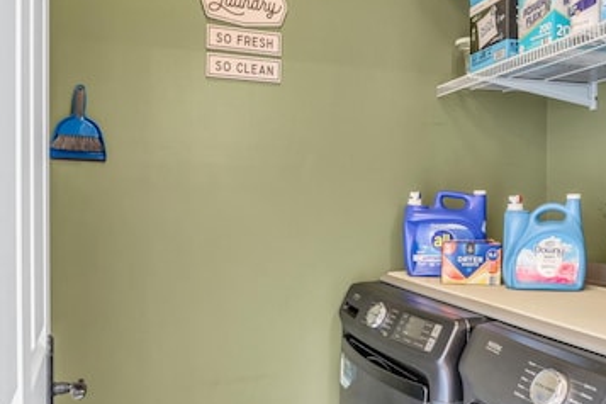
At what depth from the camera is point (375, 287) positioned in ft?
5.98

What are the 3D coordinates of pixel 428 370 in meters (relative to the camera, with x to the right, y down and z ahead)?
(0.30, 0.40, 1.30)

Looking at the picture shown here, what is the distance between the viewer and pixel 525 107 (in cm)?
216

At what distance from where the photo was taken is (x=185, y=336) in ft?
6.15

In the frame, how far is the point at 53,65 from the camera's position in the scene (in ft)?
5.76

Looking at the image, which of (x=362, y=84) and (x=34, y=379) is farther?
(x=362, y=84)

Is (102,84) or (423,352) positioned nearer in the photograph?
(423,352)

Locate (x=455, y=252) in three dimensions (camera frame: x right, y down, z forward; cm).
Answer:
(47, 15, 169)

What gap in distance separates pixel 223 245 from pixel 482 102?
1.11 m

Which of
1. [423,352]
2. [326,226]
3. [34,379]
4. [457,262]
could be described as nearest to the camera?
[34,379]

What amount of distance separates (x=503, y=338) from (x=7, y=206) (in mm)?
904

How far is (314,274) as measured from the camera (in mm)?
1973

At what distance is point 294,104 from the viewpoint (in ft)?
6.39

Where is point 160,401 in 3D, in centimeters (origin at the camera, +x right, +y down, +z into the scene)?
(-43, 62, 186)

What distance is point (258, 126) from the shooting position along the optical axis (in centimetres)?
192

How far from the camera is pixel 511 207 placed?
163 centimetres

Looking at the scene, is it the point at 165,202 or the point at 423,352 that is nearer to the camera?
the point at 423,352

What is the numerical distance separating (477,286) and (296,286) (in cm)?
63

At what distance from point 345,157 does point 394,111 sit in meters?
0.26

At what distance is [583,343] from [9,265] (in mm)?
902

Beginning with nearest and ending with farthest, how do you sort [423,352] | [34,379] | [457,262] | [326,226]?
[34,379]
[423,352]
[457,262]
[326,226]

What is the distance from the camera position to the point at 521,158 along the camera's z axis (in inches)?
84.9

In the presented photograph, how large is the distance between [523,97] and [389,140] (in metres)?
0.61
